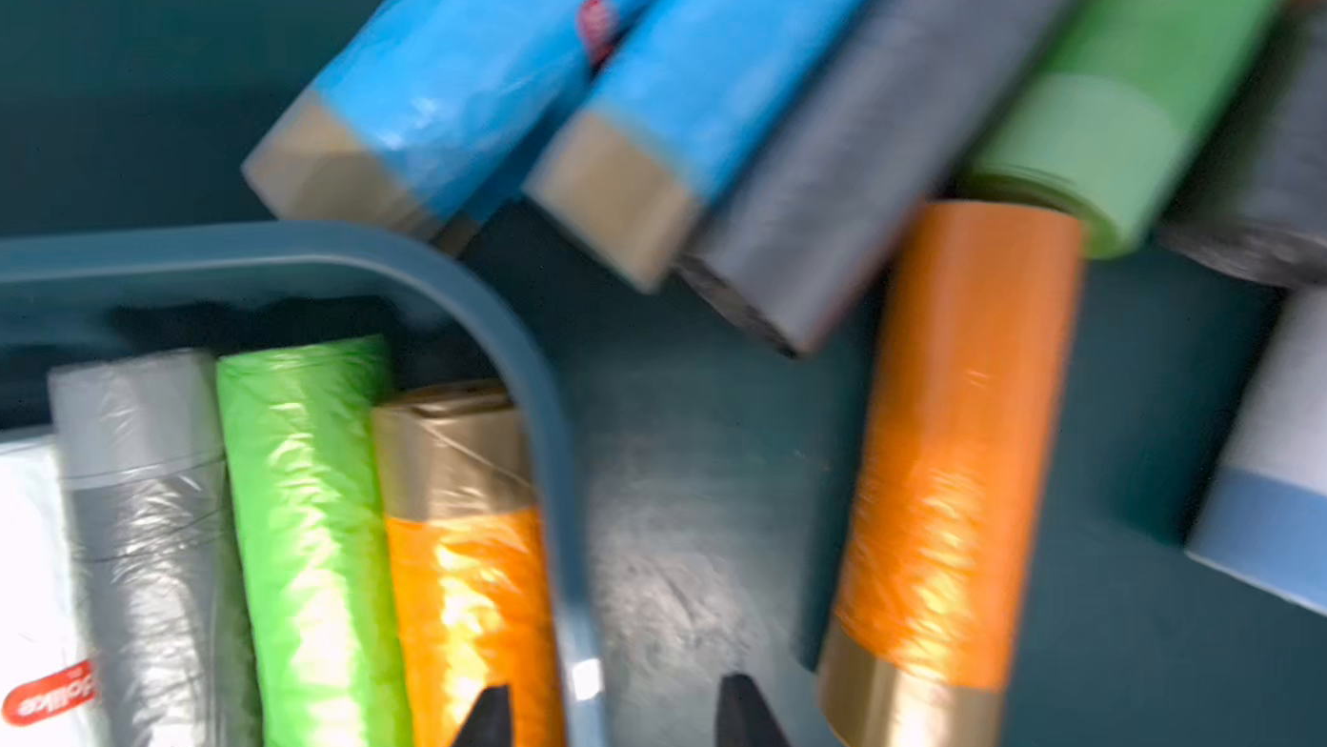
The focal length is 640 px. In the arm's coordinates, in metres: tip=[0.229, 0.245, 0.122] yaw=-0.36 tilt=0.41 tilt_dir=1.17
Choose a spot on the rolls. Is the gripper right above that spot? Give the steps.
Rolls: at (469, 595)
Where the gripper would land: (597, 518)
Gap right in the picture ~ -0.034 m
Gap up in the picture ~ -0.005 m
Picture right, in the arm's axes = (cos(yaw), sin(yaw)) = (cos(-0.36), sin(-0.36)) = (0.936, -0.352)
Picture up, in the arm's axes = (-sin(yaw), cos(yaw)) = (0.352, 0.936)
Move = gap right * picture right + gap up * picture up = -0.034 * (0.936, -0.352) + (-0.005) * (0.352, 0.936) = (-0.034, 0.007) m
New position = tip + move = (0.229, 0.245) + (-0.034, 0.007) = (0.195, 0.252) m
Length of the move = sqrt((-0.034)**2 + 0.007**2) = 0.035 m
Lined up (within 0.02 m)? 0.035 >= 0.02, so no
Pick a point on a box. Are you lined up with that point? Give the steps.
Box: at (70, 259)
Where the gripper would land: (597, 518)
Gap right in the picture ~ -0.111 m
Gap up in the picture ~ 0.070 m
Picture right, in the arm's axes = (cos(yaw), sin(yaw)) = (cos(-0.36), sin(-0.36)) = (0.936, -0.352)
Picture up, in the arm's axes = (-sin(yaw), cos(yaw)) = (0.352, 0.936)
Move = gap right * picture right + gap up * picture up = -0.111 * (0.936, -0.352) + 0.070 * (0.352, 0.936) = (-0.079, 0.105) m
New position = tip + move = (0.229, 0.245) + (-0.079, 0.105) = (0.150, 0.350) m
Length of the move = sqrt((-0.079)**2 + 0.105**2) = 0.131 m
Lined up (within 0.02 m)? 0.131 >= 0.02, so no
